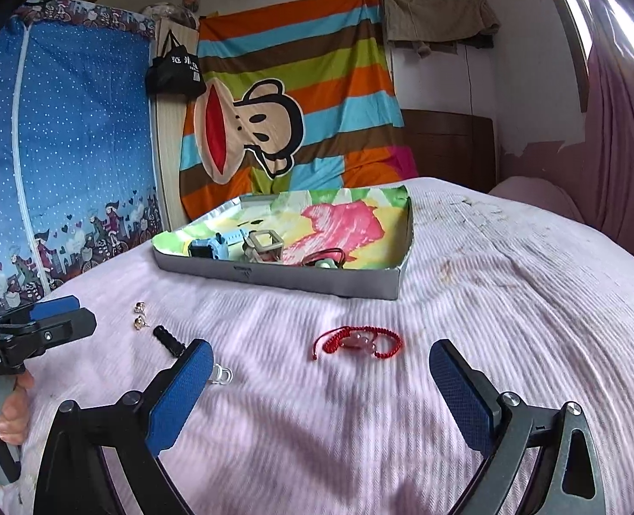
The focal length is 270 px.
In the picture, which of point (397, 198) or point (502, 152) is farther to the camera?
point (502, 152)

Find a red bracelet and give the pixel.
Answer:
(358, 342)

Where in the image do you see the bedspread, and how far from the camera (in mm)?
[512,304], 172 mm

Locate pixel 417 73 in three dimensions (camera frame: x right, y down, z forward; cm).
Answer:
(63.6, -117.9, 131.0)

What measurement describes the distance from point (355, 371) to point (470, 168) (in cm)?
166.2

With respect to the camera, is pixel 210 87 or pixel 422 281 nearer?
pixel 422 281

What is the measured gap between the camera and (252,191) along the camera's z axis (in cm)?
132.1

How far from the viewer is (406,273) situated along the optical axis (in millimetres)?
269

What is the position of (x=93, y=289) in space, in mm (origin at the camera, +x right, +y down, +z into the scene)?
(-291, 38, 253)

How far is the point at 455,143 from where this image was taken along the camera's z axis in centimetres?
137.1

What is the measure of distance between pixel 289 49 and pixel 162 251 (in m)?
1.633

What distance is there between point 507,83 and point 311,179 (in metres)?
1.365

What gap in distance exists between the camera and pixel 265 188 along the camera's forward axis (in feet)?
4.401

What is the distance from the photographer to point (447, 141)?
4.530 ft

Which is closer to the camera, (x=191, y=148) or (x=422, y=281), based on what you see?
(x=422, y=281)

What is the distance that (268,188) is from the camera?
1.349 meters

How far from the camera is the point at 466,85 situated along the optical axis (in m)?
1.233

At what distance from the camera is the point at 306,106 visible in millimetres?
1397

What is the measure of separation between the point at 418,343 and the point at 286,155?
141.1 centimetres
